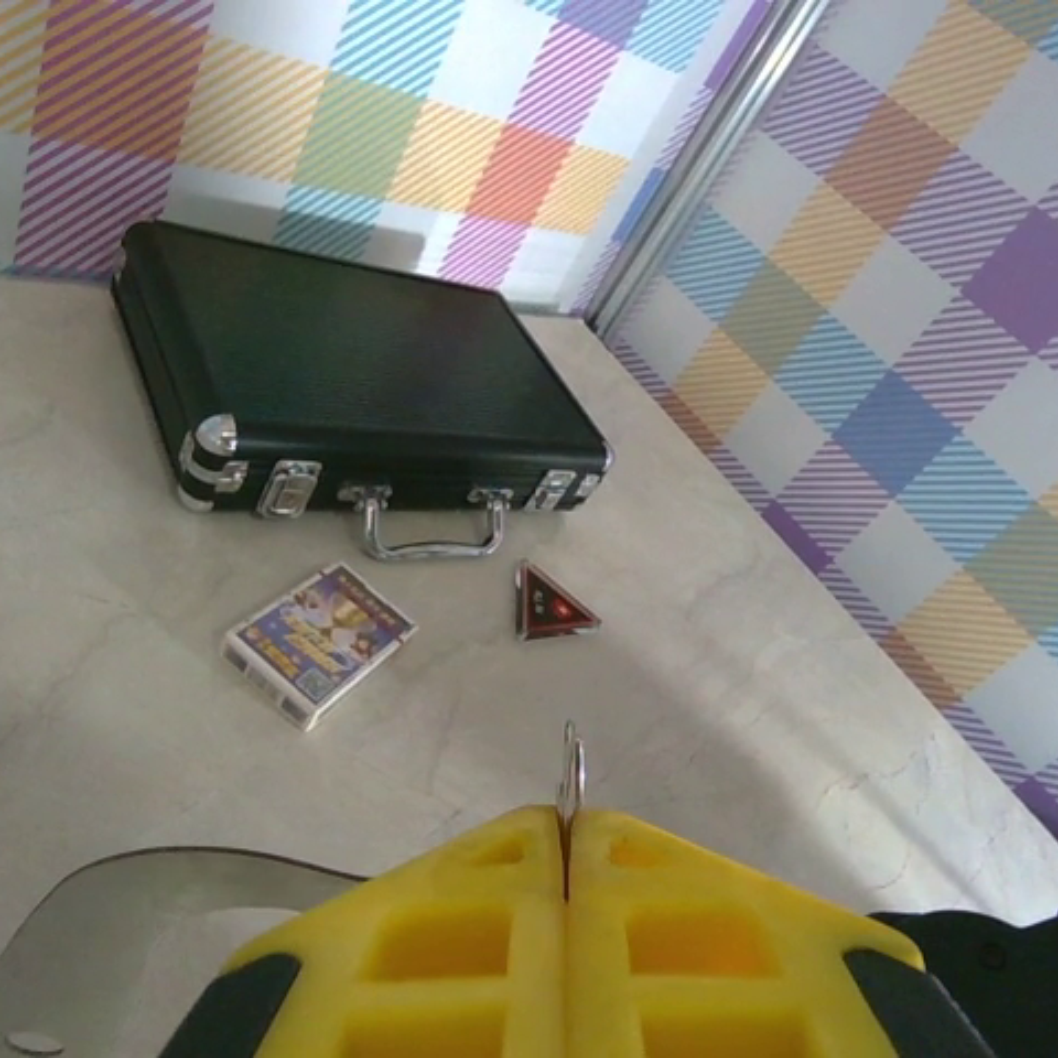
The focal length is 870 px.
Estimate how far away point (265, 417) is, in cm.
45.9
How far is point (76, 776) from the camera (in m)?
0.349
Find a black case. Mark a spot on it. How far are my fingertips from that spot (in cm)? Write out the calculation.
Where the fingertips would meet: pixel (565, 859), depth ~ 9.3 cm
Black case: pixel (402, 386), depth ~ 54.7 cm
Forward = object depth - fingertip depth = 54.7 - 9.3 = 45.4 cm
Right of the fingertips ~ -9.9 cm
Down from the fingertips ~ -12.7 cm
Total distance = sqrt(forward**2 + right**2 + down**2) = sqrt(45.4**2 + (-9.9)**2 + (-12.7)**2) = 48.2 cm
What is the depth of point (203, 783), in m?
0.375
